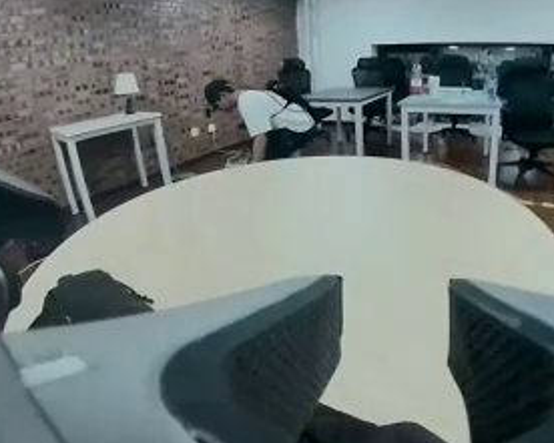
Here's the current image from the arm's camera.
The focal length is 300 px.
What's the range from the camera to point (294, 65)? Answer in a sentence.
Point (294, 65) has a depth from the camera of 381.8 cm.

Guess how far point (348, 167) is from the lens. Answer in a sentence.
Looking through the camera, point (348, 167) is about 92.1 cm away.

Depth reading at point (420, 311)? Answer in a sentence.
The estimated depth of point (420, 311) from the camera is 39.4 cm.

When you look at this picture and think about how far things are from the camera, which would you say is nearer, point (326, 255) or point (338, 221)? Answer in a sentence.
Measured from the camera, the closer of point (326, 255) and point (338, 221) is point (326, 255).

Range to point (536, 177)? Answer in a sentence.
The camera sees point (536, 177) at a depth of 205.0 cm.

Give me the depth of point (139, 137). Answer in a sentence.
Point (139, 137) appears at a camera distance of 317.9 cm.

